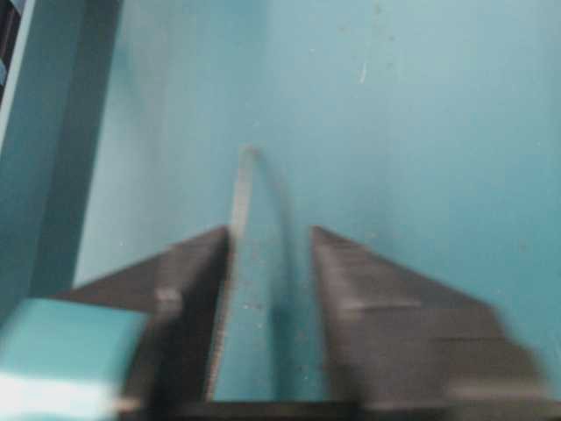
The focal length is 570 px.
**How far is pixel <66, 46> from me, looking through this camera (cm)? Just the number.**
21.7

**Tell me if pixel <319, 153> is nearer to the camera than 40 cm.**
yes

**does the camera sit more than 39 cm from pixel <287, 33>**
no

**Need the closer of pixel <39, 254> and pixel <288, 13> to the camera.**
pixel <39, 254>

